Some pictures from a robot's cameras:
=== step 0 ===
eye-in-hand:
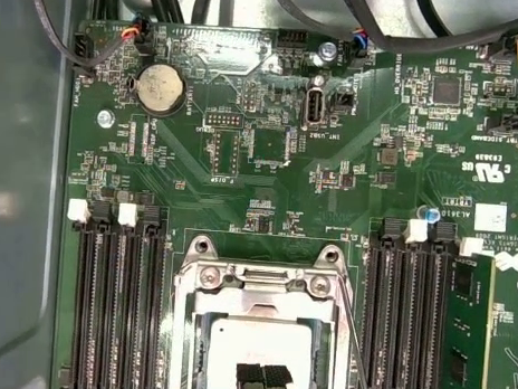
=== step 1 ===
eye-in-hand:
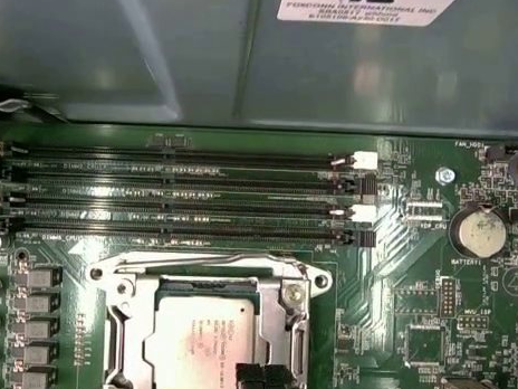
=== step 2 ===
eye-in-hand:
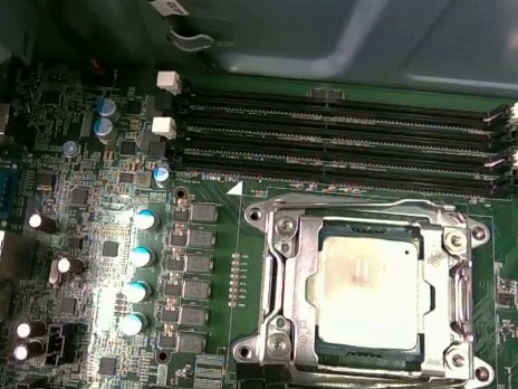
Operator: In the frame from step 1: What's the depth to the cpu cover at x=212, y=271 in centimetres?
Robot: 18.2 centimetres
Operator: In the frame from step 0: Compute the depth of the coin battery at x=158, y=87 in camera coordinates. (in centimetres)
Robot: 18.5 centimetres
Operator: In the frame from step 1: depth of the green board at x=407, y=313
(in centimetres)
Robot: 19.1 centimetres
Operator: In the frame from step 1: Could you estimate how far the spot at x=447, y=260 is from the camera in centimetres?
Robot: 19.3 centimetres
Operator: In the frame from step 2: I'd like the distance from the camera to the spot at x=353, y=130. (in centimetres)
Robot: 19.4 centimetres
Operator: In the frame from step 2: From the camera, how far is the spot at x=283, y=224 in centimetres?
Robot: 18.1 centimetres
